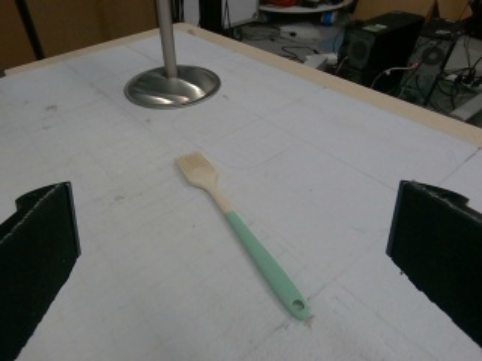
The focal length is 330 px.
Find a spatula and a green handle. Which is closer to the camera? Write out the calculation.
Spatula: at (198, 169), depth ≈ 33.9 cm
Green handle: at (286, 292), depth ≈ 23.1 cm
Depths: 23.1 < 33.9
Closer to the camera: green handle
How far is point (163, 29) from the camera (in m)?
0.448
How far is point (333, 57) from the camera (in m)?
1.856
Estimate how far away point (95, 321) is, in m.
0.229
